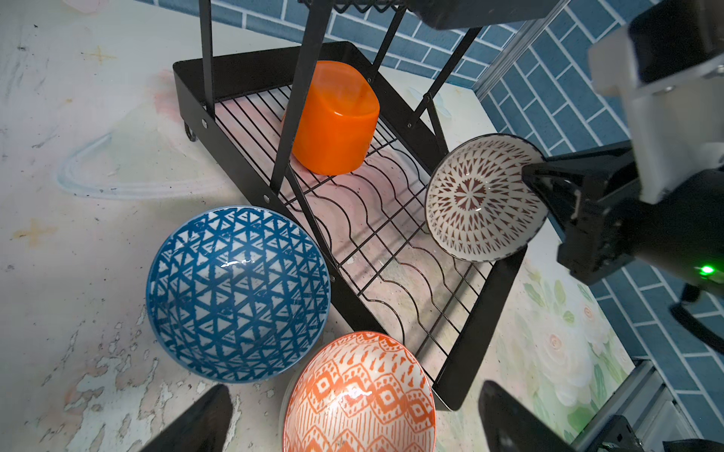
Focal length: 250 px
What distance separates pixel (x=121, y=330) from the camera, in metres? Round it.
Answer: 0.21
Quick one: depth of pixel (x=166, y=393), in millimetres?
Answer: 205
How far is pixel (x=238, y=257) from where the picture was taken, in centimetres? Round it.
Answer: 22
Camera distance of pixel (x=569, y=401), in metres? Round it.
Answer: 0.39
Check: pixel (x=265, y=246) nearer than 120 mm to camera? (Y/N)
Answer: N.
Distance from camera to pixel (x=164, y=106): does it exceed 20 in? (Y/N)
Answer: N.
